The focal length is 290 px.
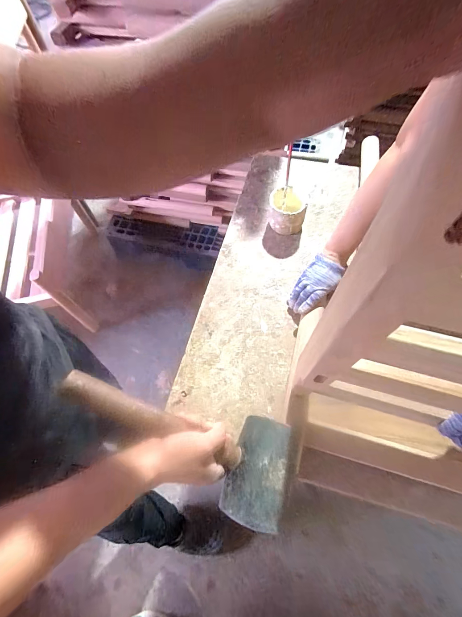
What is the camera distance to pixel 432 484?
467 mm

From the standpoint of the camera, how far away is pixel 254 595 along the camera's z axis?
0.984 m

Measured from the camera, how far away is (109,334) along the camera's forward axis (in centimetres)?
133.5

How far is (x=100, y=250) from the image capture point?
62.64 inches

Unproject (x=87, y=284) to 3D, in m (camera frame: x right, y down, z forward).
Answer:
(-0.749, -0.127, 1.529)

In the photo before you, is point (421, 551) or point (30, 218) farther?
point (30, 218)

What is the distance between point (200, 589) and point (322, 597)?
403mm

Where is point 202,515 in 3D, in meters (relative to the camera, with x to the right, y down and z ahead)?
(-0.102, 0.742, 1.053)

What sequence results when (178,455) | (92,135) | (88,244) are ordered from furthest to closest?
(88,244)
(178,455)
(92,135)

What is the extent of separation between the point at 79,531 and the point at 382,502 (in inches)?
17.63

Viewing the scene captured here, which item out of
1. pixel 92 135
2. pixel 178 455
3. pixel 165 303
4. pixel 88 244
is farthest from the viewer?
pixel 88 244

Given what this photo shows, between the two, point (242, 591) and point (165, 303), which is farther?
point (165, 303)

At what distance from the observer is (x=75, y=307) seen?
1312 millimetres

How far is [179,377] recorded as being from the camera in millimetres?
584

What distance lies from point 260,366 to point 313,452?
0.175 m

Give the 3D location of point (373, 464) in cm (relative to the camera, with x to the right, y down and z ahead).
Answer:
(23.5, 25.7, 48.2)

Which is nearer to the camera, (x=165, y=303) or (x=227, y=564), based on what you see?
(x=227, y=564)

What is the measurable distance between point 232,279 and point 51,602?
121.8 centimetres

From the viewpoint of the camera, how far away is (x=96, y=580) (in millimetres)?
994

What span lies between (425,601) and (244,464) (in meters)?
1.031

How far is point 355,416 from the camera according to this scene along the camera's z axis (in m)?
0.506

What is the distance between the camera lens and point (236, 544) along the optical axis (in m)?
1.007

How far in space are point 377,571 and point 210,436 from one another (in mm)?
994
